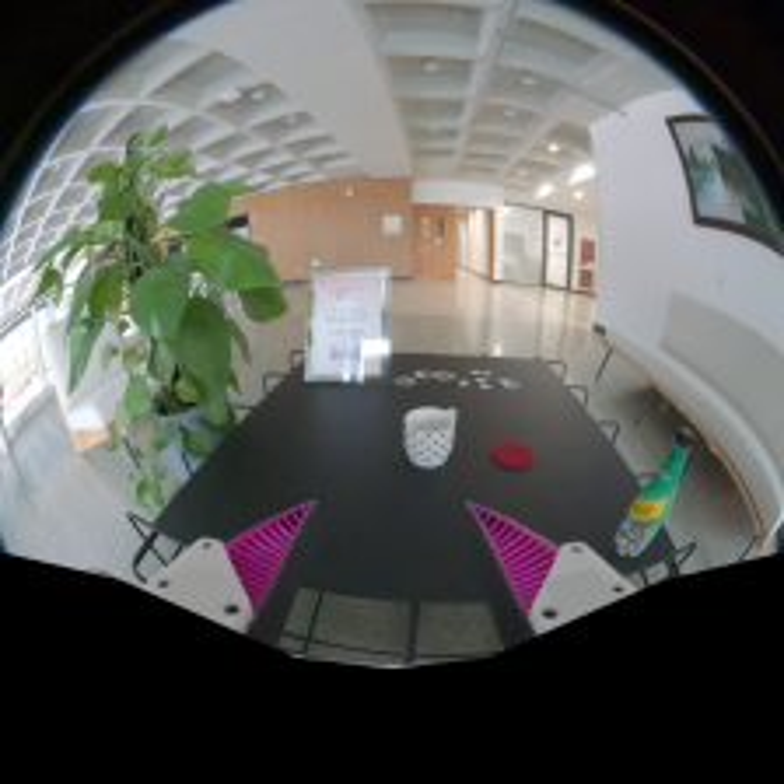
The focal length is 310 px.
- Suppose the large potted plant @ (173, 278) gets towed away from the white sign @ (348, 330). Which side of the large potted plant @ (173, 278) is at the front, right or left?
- Left.
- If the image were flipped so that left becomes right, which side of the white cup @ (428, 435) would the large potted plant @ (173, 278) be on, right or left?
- Right.
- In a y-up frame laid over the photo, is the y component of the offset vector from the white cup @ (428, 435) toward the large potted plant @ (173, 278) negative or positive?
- Positive.
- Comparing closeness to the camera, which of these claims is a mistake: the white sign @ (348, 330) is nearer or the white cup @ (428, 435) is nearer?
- The white sign is nearer.
